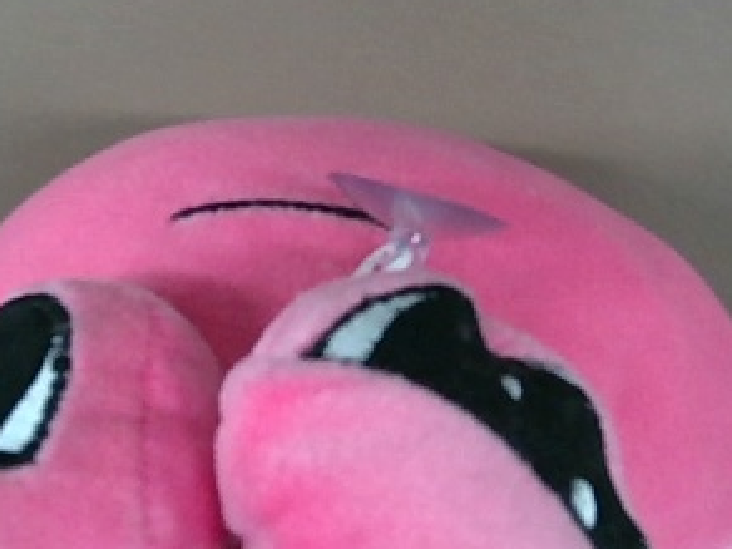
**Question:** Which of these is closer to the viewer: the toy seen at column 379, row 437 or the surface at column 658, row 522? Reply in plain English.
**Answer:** That's the toy seen at column 379, row 437.

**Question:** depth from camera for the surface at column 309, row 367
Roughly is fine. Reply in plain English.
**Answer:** The depth is 10 centimetres.

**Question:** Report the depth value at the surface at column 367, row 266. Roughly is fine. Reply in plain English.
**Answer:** About 16 centimetres.

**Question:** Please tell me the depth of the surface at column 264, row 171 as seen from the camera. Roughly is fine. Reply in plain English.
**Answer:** It's 20 centimetres away.

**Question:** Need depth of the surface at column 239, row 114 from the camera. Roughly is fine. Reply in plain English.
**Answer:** It's 25 centimetres away.

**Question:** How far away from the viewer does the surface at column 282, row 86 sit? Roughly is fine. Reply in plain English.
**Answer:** Somewhere near 25 centimetres.

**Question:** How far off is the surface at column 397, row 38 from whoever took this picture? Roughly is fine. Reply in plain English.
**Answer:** Its depth is about 25 centimetres.

